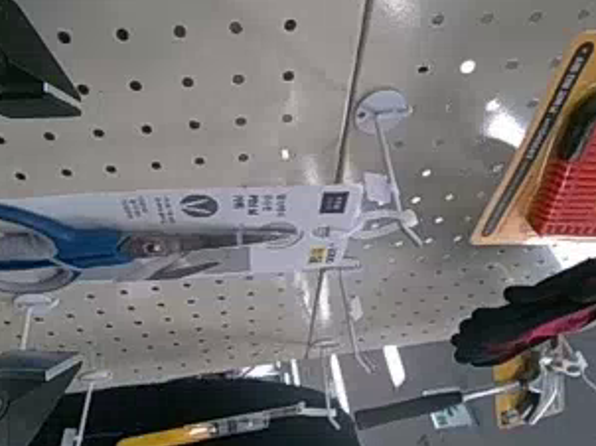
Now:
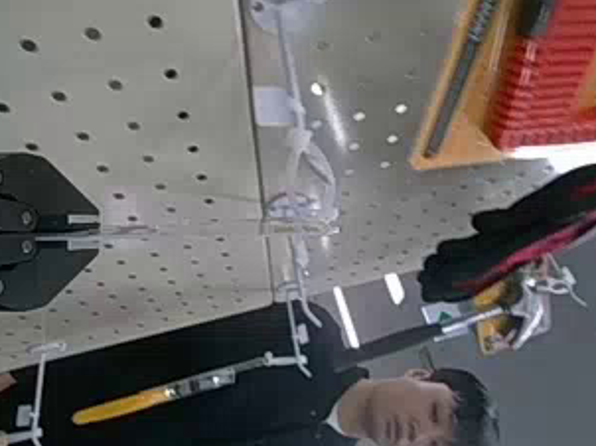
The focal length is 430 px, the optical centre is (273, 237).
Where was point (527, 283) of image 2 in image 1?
[544, 361]
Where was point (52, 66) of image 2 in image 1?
[203, 140]
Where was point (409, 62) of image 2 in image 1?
[462, 162]
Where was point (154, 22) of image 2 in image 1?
[286, 118]
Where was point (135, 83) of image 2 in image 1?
[256, 158]
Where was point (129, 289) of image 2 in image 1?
[187, 327]
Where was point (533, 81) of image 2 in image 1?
[567, 190]
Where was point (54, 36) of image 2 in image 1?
[213, 120]
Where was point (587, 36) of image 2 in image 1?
out of view
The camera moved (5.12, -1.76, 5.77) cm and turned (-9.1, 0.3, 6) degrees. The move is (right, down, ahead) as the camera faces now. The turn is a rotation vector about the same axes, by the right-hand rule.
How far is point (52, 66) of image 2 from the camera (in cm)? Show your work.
Match in image 1: (203, 140)
Lens distortion: small
Corrected for the turn = (203, 140) rotated by (9.1, -0.3, -6) degrees = (183, 73)
Shift in x = 183 − 52 = 131 px
Pixels from centre = 183 − 273 = -90 px
Depth = (focal length × move right − pixels from centre × move ahead) ÷ shift = (430 × 5.12 − (-90) × 5.77) ÷ 131 = (2201.6 − (-519.3)) ÷ 131 = 2720.9 ÷ 131 = 20.8 cm
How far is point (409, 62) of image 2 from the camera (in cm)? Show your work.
Match in image 1: (462, 162)
Lens distortion: small
Corrected for the turn = (462, 162) rotated by (9.1, -0.3, -6) degrees = (455, 69)
Shift in x = 455 − 409 = 46 px
Pixels from centre = 455 − 273 = 182 px
Depth = (focal length × move right − pixels from centre × move ahead) ÷ shift = (430 × 5.12 − 182 × 5.77) ÷ 46 = (2201.6 − 1050.14) ÷ 46 = 1151.46 ÷ 46 = 25.0 cm
